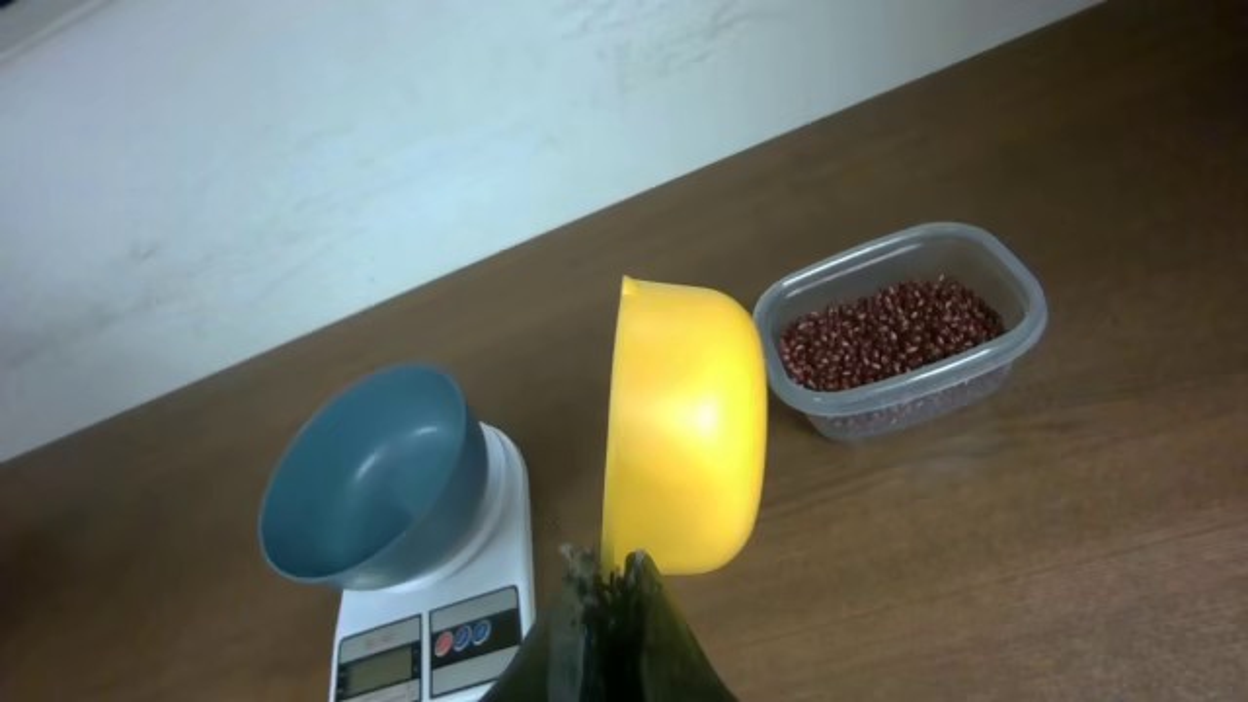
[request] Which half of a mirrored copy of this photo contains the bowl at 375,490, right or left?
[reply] right
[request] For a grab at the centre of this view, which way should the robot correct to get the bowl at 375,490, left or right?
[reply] left
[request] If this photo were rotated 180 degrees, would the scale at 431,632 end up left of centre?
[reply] no
